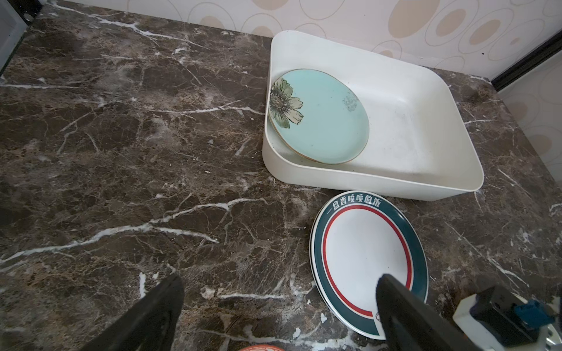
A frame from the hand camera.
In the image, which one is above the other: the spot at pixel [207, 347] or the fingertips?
the fingertips

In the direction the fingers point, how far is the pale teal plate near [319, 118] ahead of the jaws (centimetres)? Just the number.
31.5

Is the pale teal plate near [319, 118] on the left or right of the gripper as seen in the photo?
right

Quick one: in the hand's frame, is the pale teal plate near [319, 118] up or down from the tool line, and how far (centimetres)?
1.0 up

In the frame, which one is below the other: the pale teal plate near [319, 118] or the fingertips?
the fingertips

